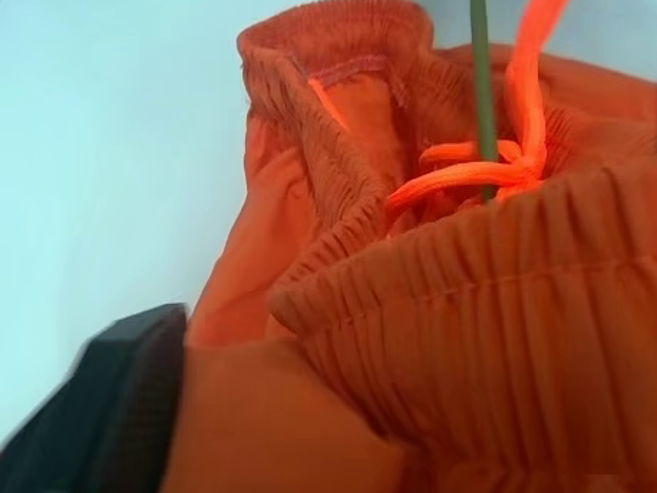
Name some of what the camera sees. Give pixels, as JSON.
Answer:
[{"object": "shorts", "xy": [527, 356]}]

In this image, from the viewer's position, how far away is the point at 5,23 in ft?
1.157

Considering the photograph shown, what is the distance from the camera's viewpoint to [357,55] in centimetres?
16.3

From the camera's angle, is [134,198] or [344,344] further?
[134,198]

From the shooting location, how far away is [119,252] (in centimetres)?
23.2

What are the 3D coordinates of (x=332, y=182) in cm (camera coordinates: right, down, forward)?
(0.1, -1.4, 12.5)

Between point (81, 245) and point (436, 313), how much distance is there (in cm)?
21.4

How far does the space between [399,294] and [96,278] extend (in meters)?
0.194

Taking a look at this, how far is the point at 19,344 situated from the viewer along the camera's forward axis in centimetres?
22.8

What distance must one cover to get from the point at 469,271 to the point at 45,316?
0.708ft

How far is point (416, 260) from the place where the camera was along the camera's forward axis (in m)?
0.066

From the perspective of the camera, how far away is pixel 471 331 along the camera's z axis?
0.064 meters

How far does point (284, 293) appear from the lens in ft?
0.256

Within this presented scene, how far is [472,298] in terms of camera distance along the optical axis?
2.51 inches

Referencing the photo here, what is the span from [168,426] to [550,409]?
1.83 inches

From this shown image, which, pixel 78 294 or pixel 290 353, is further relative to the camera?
pixel 78 294

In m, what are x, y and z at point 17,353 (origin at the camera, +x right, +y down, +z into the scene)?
(-0.130, 0.045, 0.226)

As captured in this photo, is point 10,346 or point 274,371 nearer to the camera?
point 274,371
